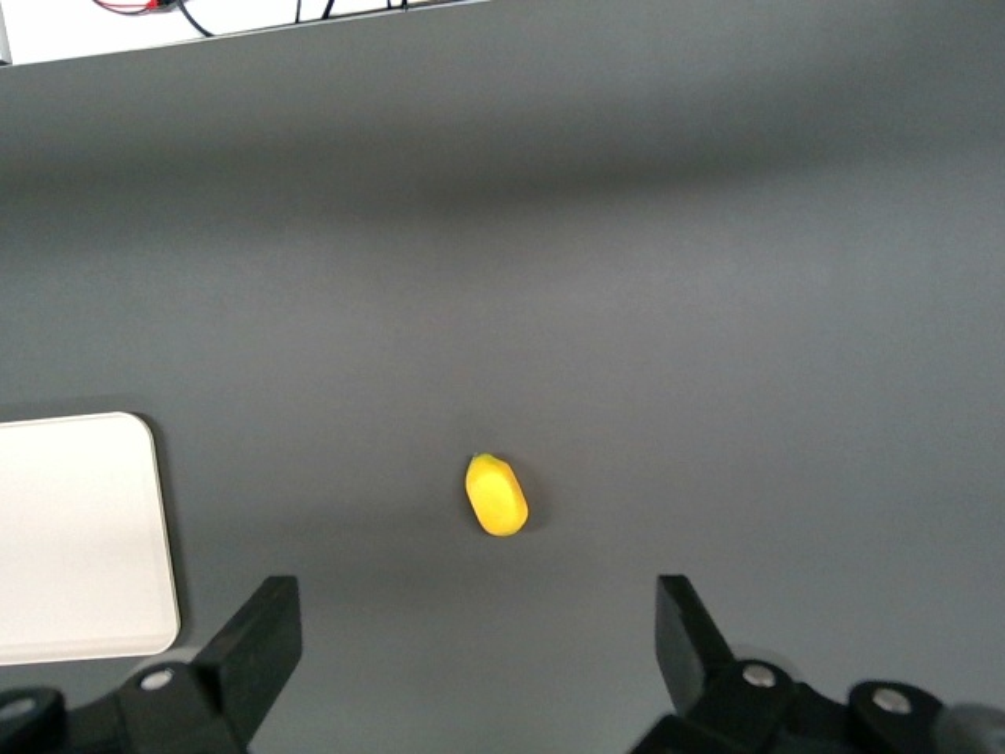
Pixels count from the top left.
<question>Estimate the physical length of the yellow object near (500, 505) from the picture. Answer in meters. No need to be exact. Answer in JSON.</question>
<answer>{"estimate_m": 0.07}</answer>
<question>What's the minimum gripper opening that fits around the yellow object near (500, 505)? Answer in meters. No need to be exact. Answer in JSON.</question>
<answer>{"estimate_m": 0.04}</answer>
